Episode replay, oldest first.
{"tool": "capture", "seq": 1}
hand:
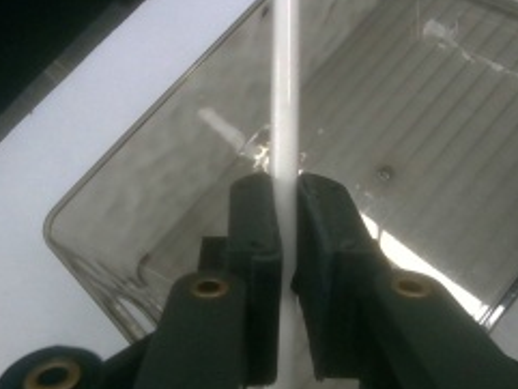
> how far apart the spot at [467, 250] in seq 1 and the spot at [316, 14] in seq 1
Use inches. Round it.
6 inches
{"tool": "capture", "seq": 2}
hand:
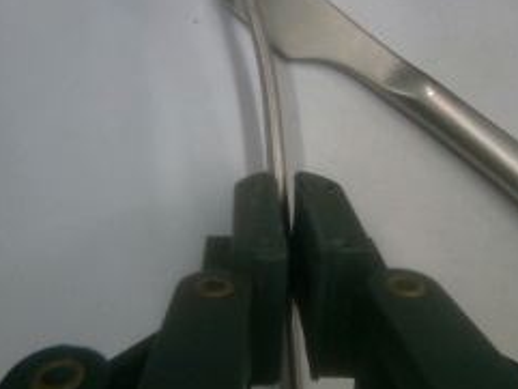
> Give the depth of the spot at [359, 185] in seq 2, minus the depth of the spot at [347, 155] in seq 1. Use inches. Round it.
-5 inches
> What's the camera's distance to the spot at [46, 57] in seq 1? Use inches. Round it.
46 inches
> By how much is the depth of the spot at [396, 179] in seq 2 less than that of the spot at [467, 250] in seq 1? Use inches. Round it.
4 inches
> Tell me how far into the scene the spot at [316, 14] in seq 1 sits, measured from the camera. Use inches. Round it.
10 inches
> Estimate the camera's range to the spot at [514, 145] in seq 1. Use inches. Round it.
9 inches
